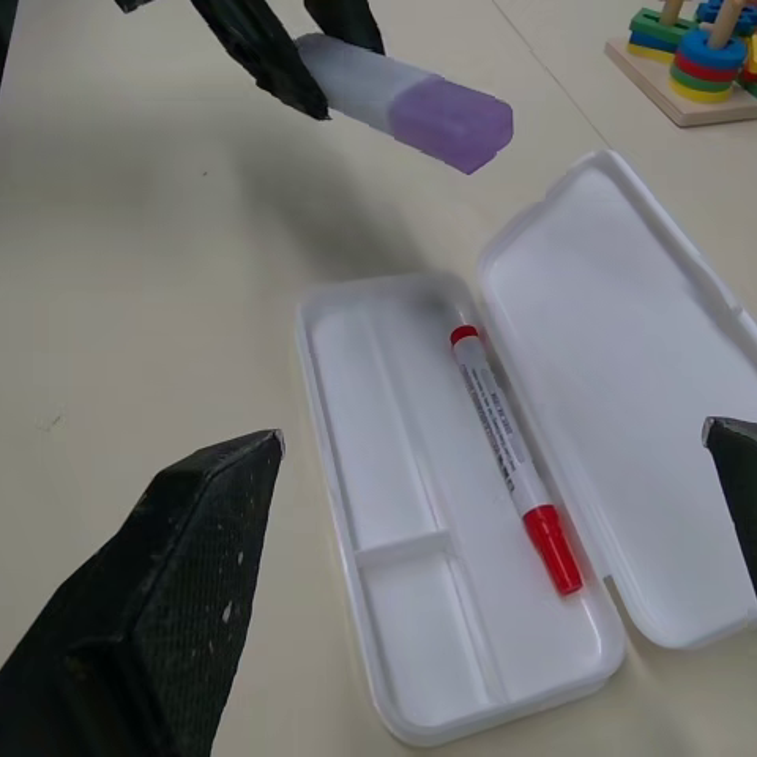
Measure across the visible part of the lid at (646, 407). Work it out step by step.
True span ≈ 9.1 cm
Edges: (555, 479), (755, 324)
Span in the image = sqrt((755 - 555)^2 + (479 - 324)^2) = 253 px
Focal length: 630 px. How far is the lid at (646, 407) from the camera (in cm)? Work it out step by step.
Depth = focal length * true span / span in the image = 630 * 9.1 / 253 = 22.7 cm
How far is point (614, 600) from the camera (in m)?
0.23
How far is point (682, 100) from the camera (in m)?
0.46
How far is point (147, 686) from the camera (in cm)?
5.8
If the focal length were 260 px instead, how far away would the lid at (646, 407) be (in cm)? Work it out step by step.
Depth = focal length * true span / span in the image = 260 * 9.1 / 253 = 9.4 cm
